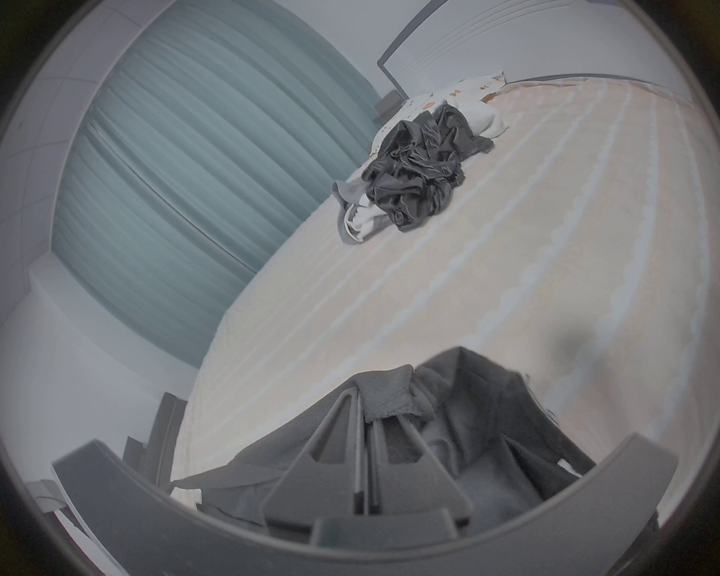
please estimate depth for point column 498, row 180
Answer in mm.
223 mm.
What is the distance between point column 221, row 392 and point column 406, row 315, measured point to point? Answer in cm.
59.8 cm.
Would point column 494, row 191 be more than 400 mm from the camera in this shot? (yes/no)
No.
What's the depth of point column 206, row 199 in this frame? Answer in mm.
1108 mm.
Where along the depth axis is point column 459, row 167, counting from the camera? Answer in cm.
29.4 cm.
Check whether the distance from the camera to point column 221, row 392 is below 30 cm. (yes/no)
No.
